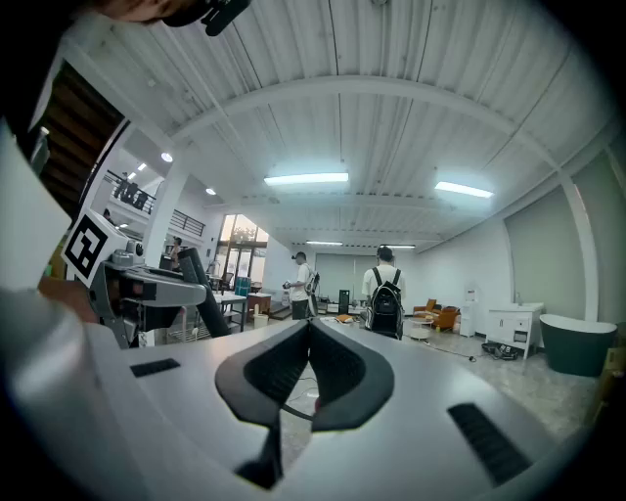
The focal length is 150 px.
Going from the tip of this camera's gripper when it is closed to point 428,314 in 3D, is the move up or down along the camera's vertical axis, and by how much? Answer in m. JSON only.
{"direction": "down", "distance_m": 2.067}

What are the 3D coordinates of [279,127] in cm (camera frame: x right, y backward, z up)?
(-40.8, -144.9, 140.8)

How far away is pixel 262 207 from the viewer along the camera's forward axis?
328.1 centimetres

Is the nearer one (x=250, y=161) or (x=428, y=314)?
(x=250, y=161)

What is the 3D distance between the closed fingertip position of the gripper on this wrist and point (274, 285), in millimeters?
6590

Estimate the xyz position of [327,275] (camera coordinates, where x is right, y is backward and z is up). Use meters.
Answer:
(0.591, -6.299, -1.276)

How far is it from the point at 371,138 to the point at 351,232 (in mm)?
3206

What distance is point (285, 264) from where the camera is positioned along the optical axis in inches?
252.31

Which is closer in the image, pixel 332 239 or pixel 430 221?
pixel 430 221

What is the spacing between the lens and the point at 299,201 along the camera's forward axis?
2.863 meters

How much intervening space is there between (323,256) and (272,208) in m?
3.627

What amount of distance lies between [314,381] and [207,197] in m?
9.389

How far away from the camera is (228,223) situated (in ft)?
23.939

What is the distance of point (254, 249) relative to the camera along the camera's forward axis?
684.6 centimetres

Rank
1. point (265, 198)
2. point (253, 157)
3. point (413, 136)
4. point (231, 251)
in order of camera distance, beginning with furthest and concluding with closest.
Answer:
point (231, 251) → point (265, 198) → point (253, 157) → point (413, 136)

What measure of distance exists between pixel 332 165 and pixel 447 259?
454.2 cm

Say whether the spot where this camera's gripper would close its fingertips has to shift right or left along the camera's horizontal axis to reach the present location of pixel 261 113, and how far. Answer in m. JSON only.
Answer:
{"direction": "left", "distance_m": 0.568}

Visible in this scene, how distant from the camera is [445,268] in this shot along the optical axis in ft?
12.229

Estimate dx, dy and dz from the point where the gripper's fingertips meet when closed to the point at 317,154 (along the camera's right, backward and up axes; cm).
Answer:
(6.0, -173.6, 132.5)

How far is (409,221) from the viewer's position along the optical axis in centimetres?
348.3

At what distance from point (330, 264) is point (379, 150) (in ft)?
16.981

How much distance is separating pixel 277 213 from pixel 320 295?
4004mm

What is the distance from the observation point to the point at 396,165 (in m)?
1.842

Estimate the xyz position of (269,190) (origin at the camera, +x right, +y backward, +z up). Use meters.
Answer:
(-0.876, -2.761, 1.110)

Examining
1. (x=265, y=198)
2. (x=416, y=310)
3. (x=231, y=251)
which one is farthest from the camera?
(x=231, y=251)

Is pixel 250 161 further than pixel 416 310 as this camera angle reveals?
No

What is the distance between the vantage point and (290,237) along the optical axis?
5.520 meters
